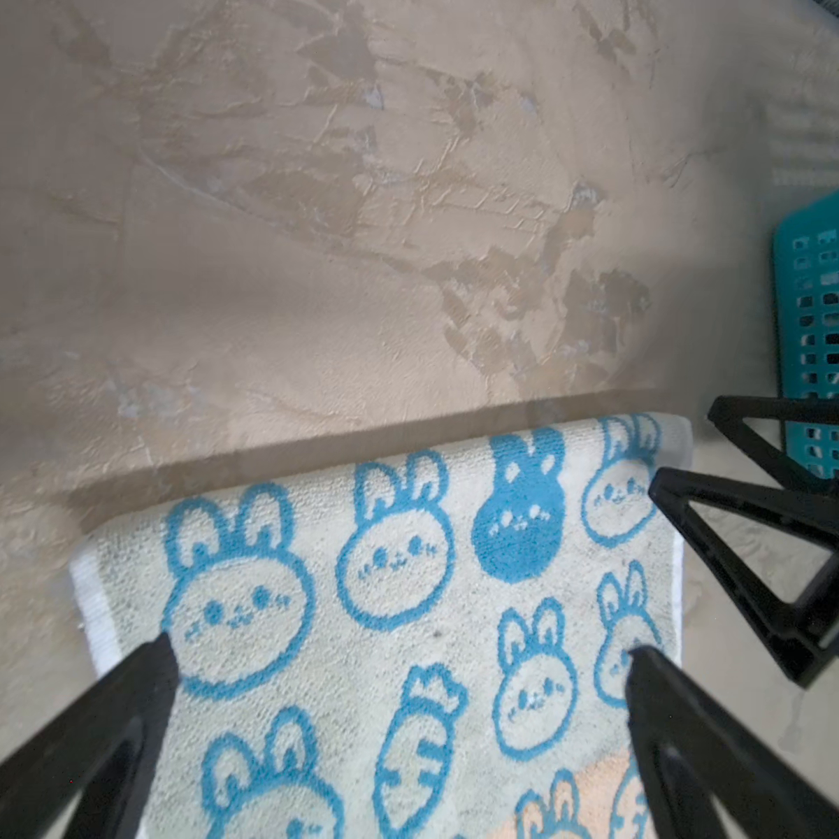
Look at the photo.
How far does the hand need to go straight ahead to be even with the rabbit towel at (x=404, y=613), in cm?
I'd say 6.8 cm.
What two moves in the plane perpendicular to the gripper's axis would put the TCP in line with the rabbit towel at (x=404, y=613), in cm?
You'd move 0.4 cm right and 6.2 cm down.
